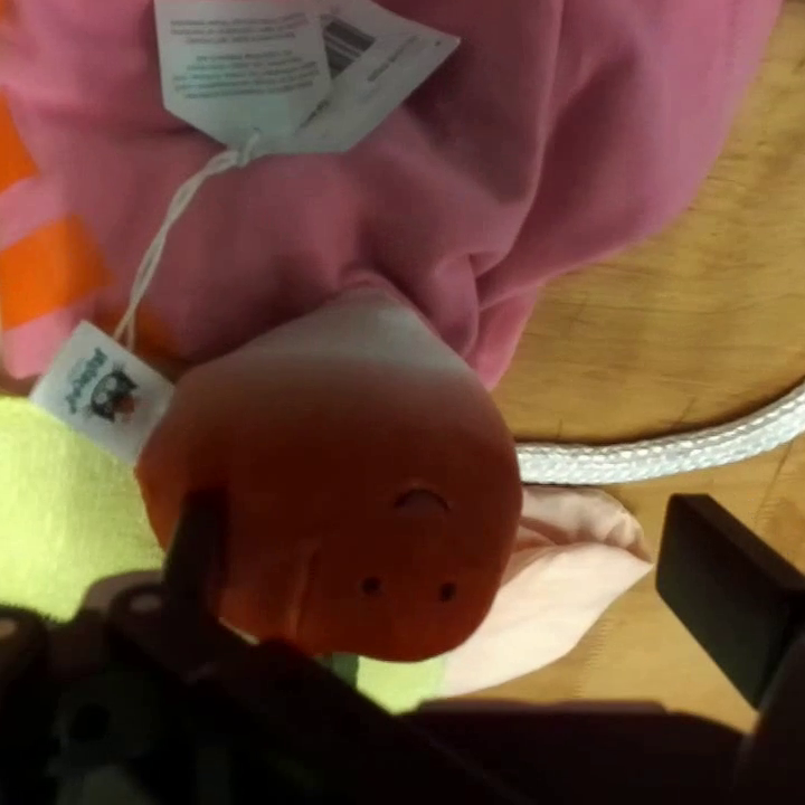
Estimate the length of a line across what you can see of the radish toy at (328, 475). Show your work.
Physical size: about 6.7 cm
Opposite edges: (262, 338), (418, 660)
Apparent size = sqrt((418 - 262)^2 + (660 - 338)^2) = 358 px
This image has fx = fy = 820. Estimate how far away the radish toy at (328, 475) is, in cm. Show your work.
Distance from the camera = focal length * physical size / apparent size = 820 * 6.7 / 358 = 15.3 cm
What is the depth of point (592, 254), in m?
0.198
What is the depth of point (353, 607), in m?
0.147
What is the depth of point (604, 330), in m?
0.258
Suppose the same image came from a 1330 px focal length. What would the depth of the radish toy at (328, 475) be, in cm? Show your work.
Distance from the camera = focal length * physical size / apparent size = 1330 * 6.7 / 358 = 24.9 cm
